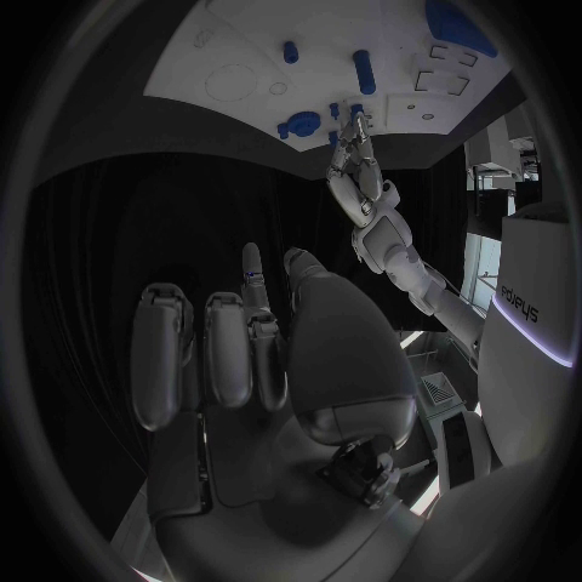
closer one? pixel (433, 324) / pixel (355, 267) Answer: pixel (355, 267)
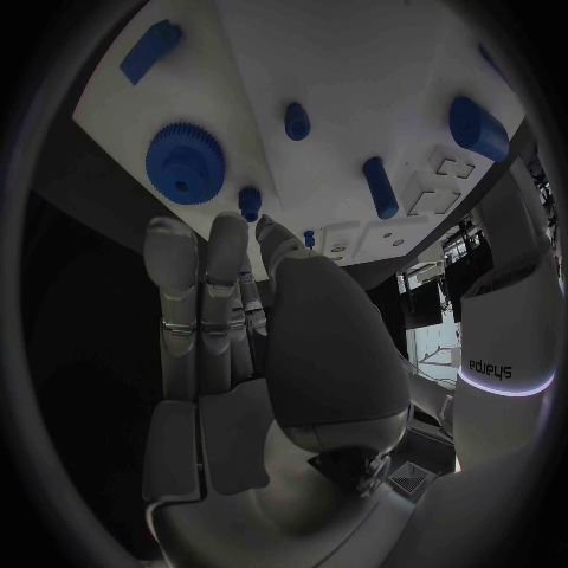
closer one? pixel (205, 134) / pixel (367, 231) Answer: pixel (205, 134)
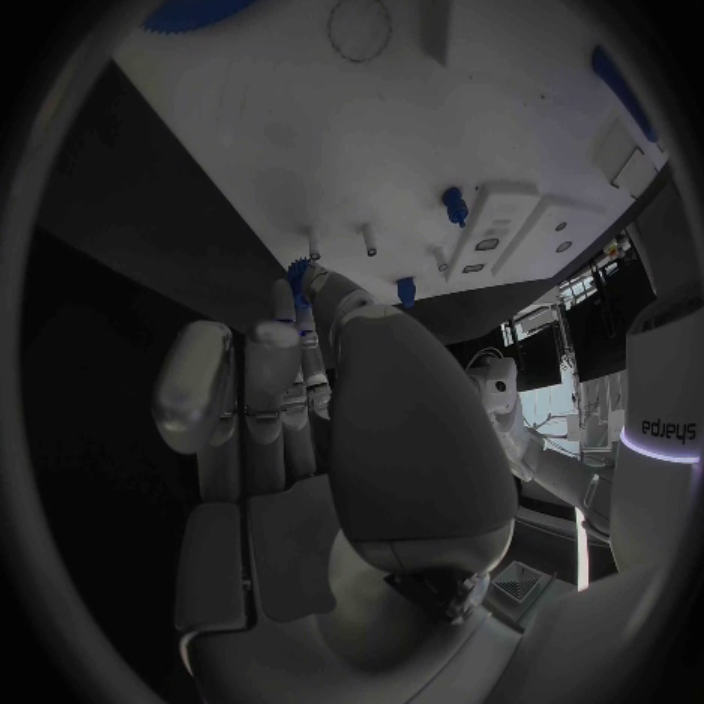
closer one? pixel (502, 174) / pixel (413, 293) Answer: pixel (502, 174)
